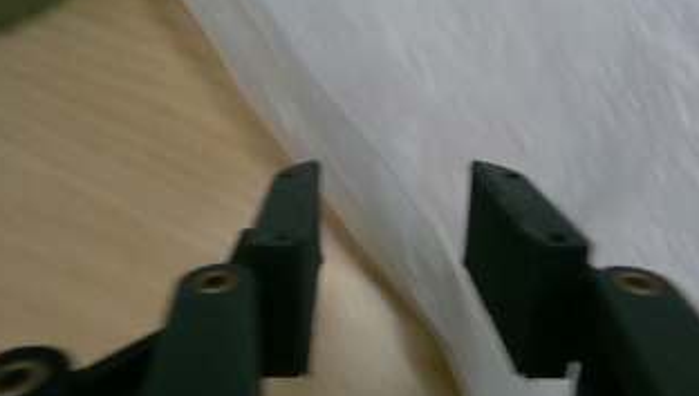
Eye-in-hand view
Query: Taking point column 108, row 318 as the reference, how far behind it is point column 650, row 108 in depth?
Result: 1.5 in
Query: Is point column 113, row 186 set back farther from the camera than the white bag at pixel column 574, row 74? Write 1 for yes and 0 for no.
Result: 0
Query: How far off is point column 211, row 213 from whoever took this picture?
Result: 5.5 in
Query: Taking point column 637, row 296 as the closer one, how much farther is point column 86, row 39?
Result: 4.3 in
Query: Distance of point column 97, row 92 from the lens?
Result: 6.4 in
Query: need distance the white bag at pixel column 574, row 74 to point column 97, row 92
Result: 6.4 in
